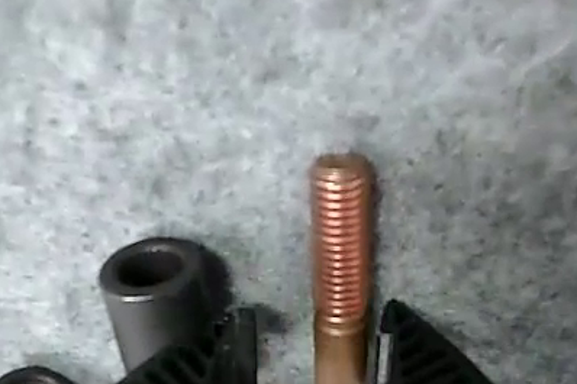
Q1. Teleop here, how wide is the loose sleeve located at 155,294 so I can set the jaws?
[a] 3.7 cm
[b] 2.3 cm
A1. b

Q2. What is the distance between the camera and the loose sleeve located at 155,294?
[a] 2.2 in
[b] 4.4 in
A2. b

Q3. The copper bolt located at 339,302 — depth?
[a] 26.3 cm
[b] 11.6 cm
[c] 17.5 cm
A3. b

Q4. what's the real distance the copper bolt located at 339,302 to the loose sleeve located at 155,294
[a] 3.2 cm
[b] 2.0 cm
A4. a

